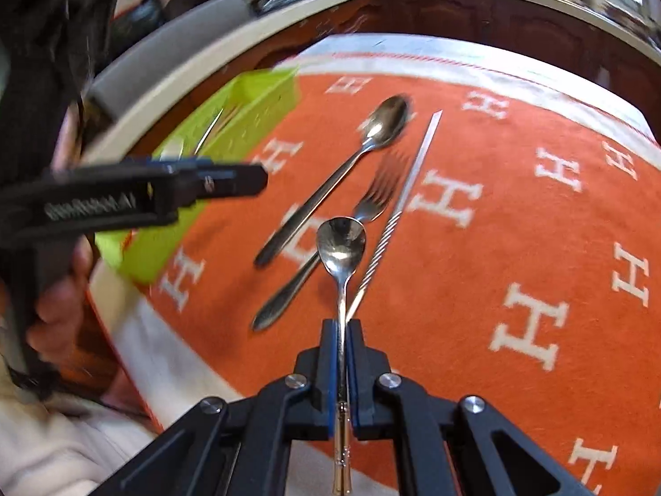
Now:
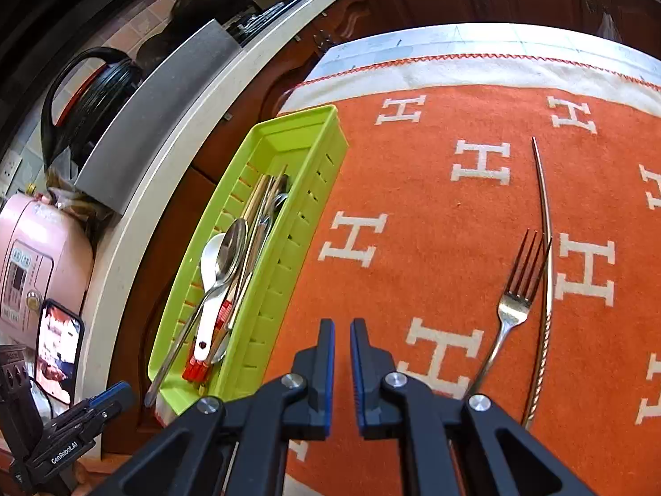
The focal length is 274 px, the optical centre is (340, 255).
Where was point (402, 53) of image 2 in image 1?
[376, 49]
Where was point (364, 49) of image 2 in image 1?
[351, 41]
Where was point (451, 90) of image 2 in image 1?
[395, 78]
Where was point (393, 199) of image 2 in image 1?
[313, 136]
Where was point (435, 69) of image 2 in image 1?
[392, 63]
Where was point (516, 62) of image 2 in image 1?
[461, 68]
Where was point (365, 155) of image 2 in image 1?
[308, 108]
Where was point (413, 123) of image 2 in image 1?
[352, 94]
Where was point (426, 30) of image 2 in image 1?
[411, 37]
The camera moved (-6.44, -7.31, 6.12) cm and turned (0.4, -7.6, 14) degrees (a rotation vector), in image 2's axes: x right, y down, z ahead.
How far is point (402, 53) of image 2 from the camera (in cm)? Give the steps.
In image 1: (376, 49)
Lens distortion: too large to triangulate
Estimated depth ≈ 30.1 cm
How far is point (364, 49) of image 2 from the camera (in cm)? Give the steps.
In image 1: (351, 41)
Lens distortion: too large to triangulate
Estimated depth ≈ 35.6 cm
